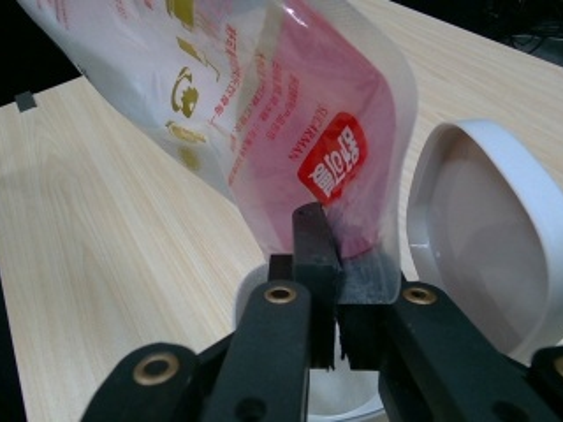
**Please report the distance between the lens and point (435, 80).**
roughly 43.3cm

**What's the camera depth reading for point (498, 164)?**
roughly 10.0cm

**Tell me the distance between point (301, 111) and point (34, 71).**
roughly 117.8cm

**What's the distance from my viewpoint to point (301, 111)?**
roughly 11.1cm

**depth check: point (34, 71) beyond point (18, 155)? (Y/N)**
Y

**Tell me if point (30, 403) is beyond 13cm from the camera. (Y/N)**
Y

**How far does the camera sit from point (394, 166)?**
roughly 8.8cm

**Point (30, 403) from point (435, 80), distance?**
roughly 47.6cm

